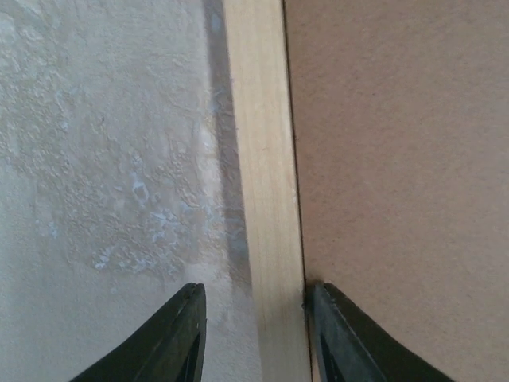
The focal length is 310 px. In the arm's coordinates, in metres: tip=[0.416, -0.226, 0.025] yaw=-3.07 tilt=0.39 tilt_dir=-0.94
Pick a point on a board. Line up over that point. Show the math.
Board: at (398, 159)
Going straight down, the gripper lands at: (259, 302)
Offset right in the image ≈ 0.039 m
Offset up in the image ≈ 0.043 m
Image right, in the arm's axes = (cos(yaw), sin(yaw)) = (cos(-3.07), sin(-3.07)) = (-0.997, -0.072)
Image up, in the arm's axes = (-sin(yaw), cos(yaw)) = (0.072, -0.997)
Move = offset right × image right + offset up × image up = 0.039 × (-0.997, -0.072) + 0.043 × (0.072, -0.997) = (-0.036, -0.046) m
New position = tip + move = (0.416, -0.226) + (-0.036, -0.046) = (0.380, -0.272) m
Length of the move = √((-0.036)² + (-0.046)²) = 0.058 m
Already lined up (within 0.02 m)? 0.058 ≥ 0.02, so no
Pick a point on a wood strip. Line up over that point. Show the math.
Wood strip: at (262, 159)
Going straight down, the gripper lands at: (259, 302)
Offset right in the image ≈ 0.002 m
Offset up in the image ≈ 0.044 m
Image right, in the arm's axes = (cos(yaw), sin(yaw)) = (cos(-3.07), sin(-3.07)) = (-0.997, -0.072)
Image up, in the arm's axes = (-sin(yaw), cos(yaw)) = (0.072, -0.997)
Move = offset right × image right + offset up × image up = 0.002 × (-0.997, -0.072) + 0.044 × (0.072, -0.997) = (0.001, -0.044) m
New position = tip + move = (0.416, -0.226) + (0.001, -0.044) = (0.417, -0.270) m
Length of the move = √(0.001² + (-0.044)²) = 0.044 m
Already lined up (within 0.02 m)? 0.044 ≥ 0.02, so no
